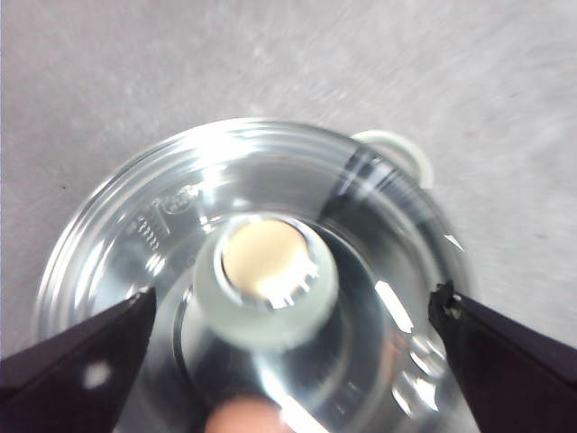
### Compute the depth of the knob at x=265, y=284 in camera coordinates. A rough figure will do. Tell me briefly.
Somewhere near 184 millimetres.

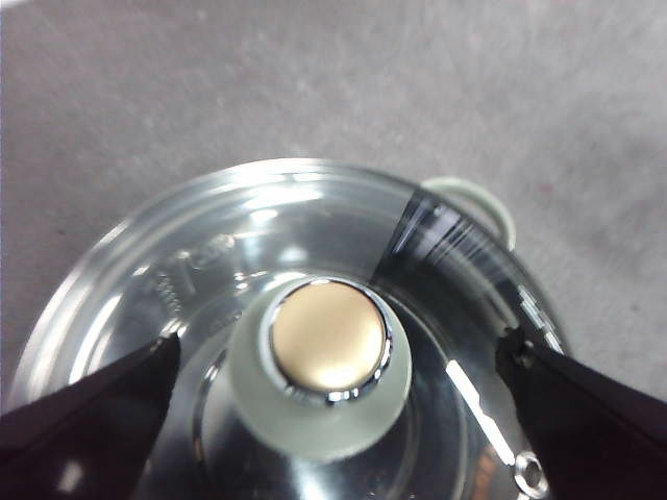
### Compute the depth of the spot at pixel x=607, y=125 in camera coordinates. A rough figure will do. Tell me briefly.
Somewhere near 521 millimetres.

